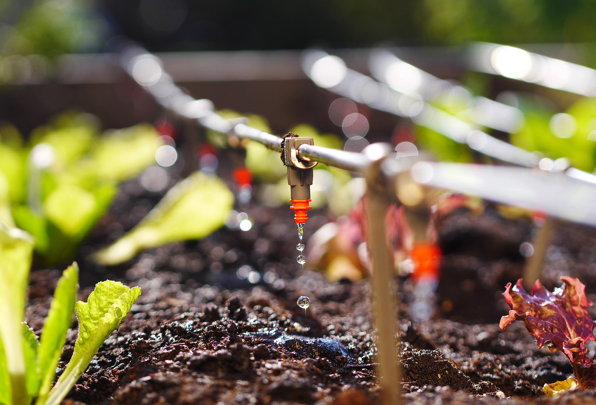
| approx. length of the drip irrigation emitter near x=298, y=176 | 0.042 metres |
